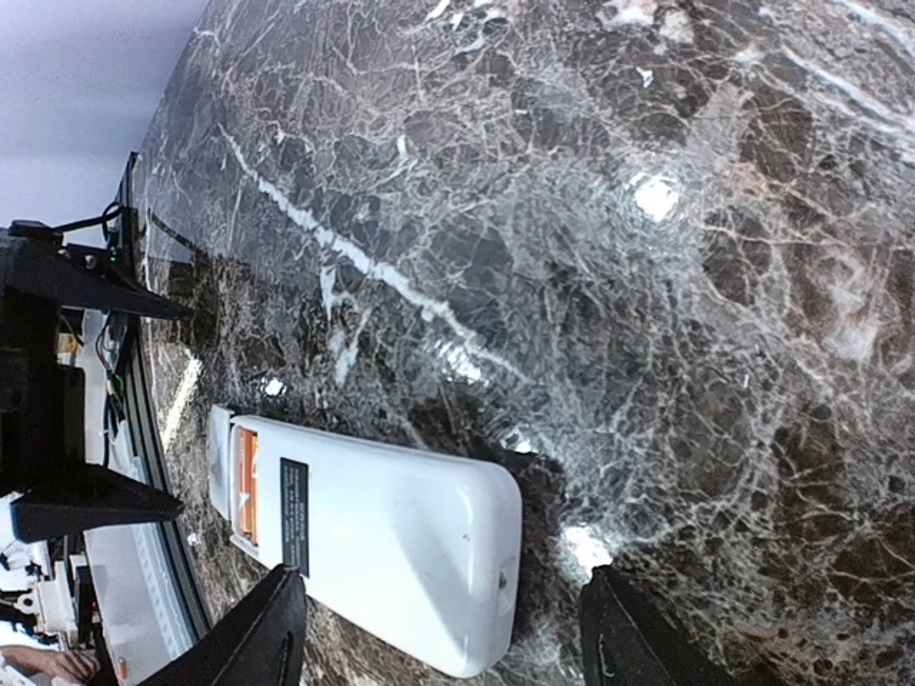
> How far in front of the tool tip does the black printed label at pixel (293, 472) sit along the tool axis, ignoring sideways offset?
~0.051 m.
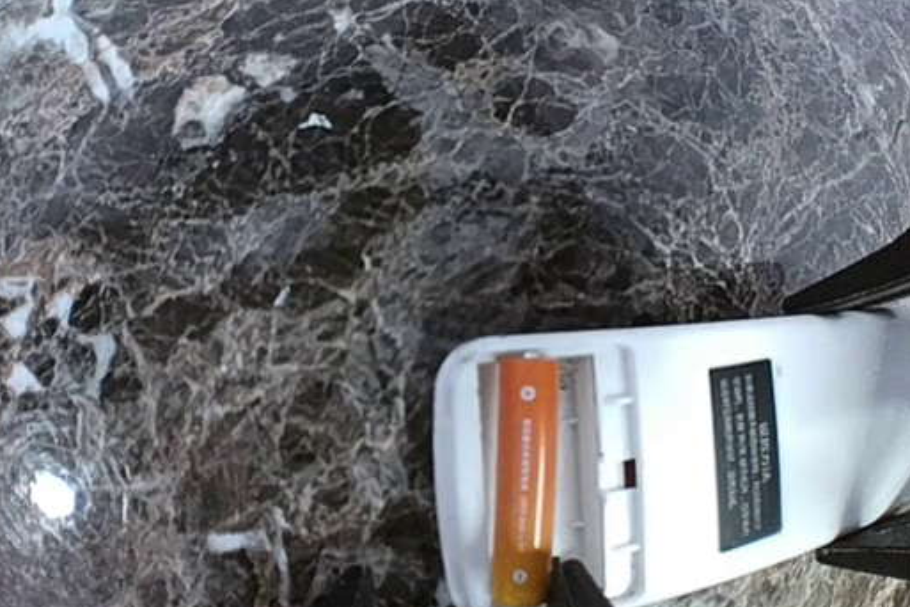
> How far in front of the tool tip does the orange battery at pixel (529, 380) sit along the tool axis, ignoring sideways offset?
~0.020 m.
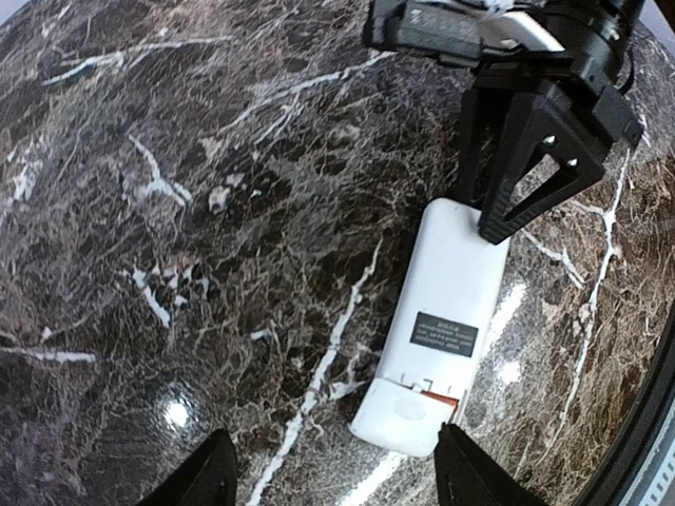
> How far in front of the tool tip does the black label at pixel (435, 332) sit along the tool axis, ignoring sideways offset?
~0.087 m.
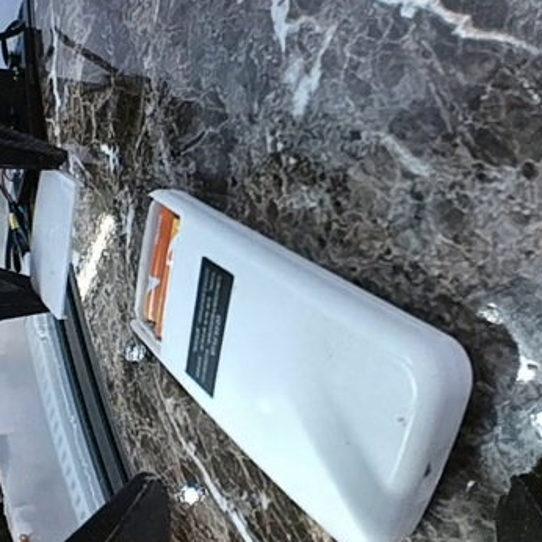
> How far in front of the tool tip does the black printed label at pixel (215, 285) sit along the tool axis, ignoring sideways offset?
~0.060 m.
